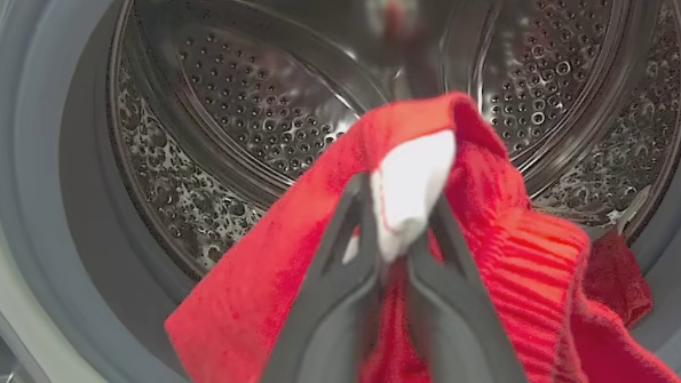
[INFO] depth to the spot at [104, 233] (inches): 10
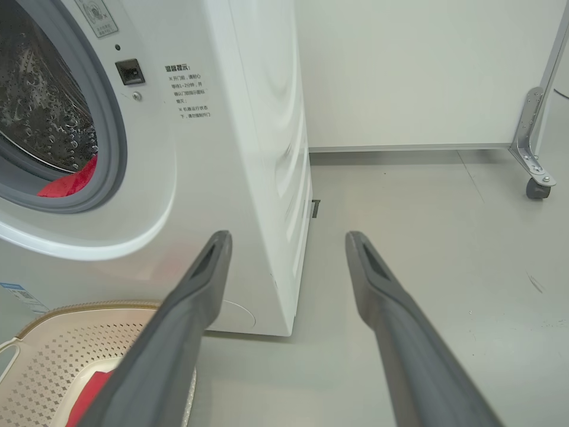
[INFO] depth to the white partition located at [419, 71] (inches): 27
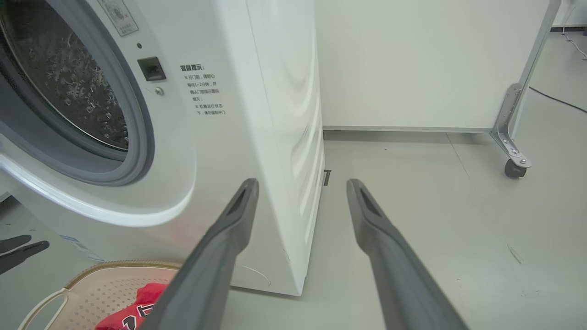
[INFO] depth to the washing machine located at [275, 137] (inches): 10
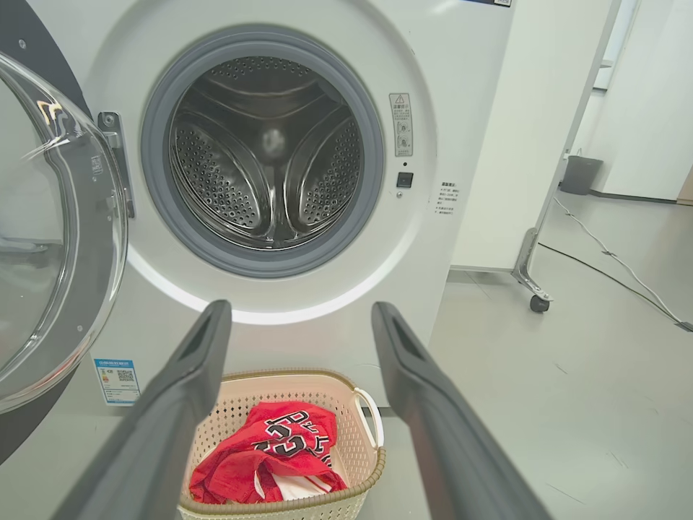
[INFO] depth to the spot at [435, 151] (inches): 18
